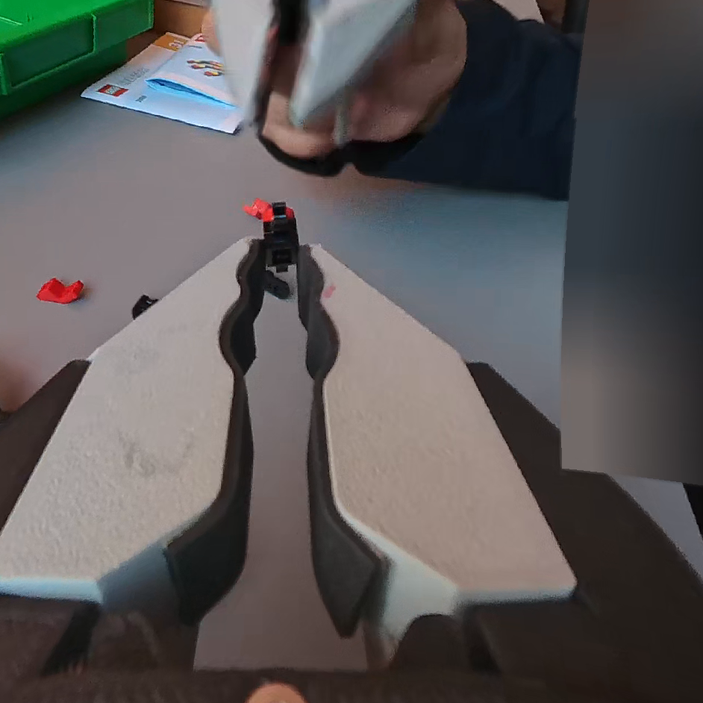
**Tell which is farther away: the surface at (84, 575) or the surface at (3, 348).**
The surface at (3, 348) sits farther back.

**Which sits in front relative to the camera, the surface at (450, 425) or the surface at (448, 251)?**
I'd say the surface at (450, 425).

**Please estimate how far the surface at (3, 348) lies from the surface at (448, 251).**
I get 21.4 centimetres.

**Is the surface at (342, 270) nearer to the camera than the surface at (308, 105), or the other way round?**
It looks like the surface at (342, 270) is nearer.

